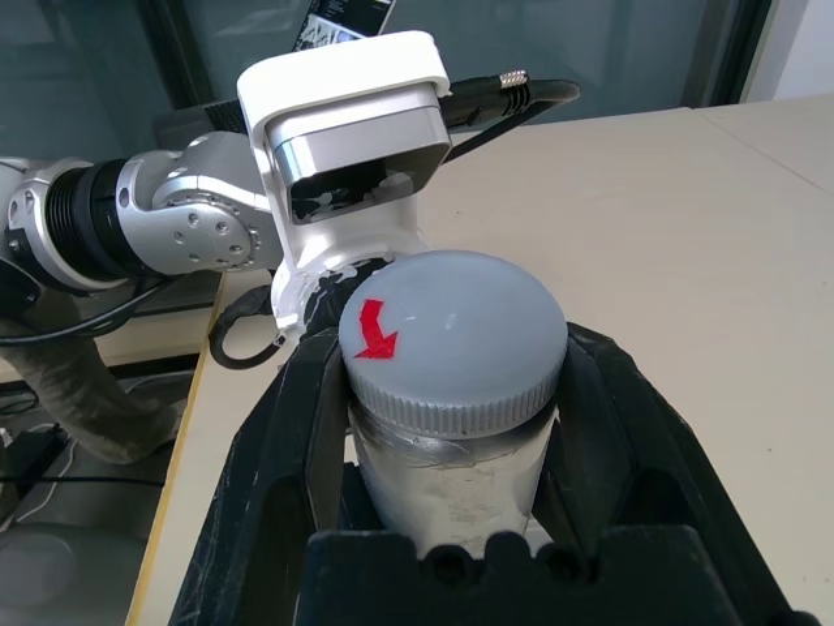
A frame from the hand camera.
> Quick check: width of the grey cap near <452, 338>?
a) 48 mm
b) 76 mm
a
